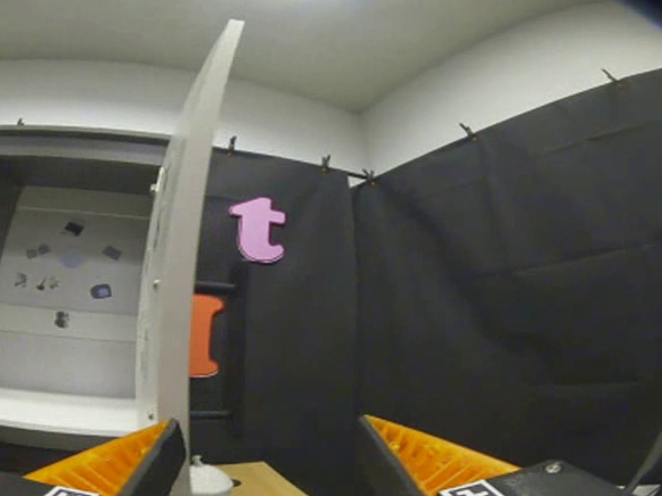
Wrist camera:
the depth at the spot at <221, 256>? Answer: The depth is 0.442 meters.
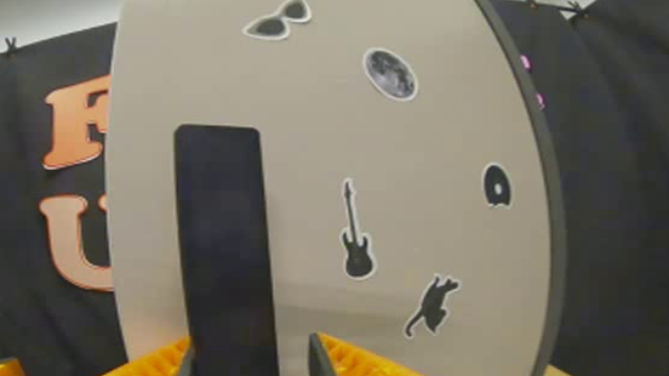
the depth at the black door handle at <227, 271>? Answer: The depth is 0.124 meters.
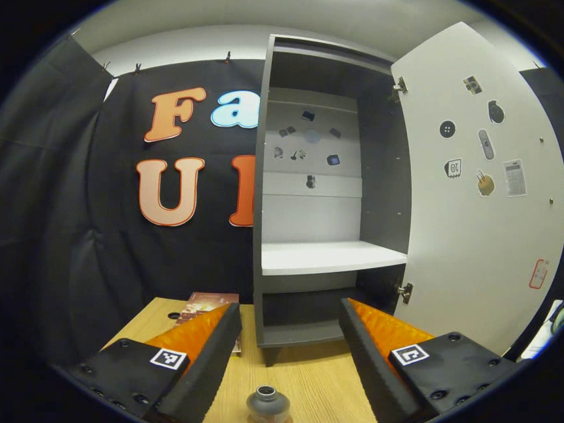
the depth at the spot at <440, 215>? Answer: The depth is 0.338 meters.
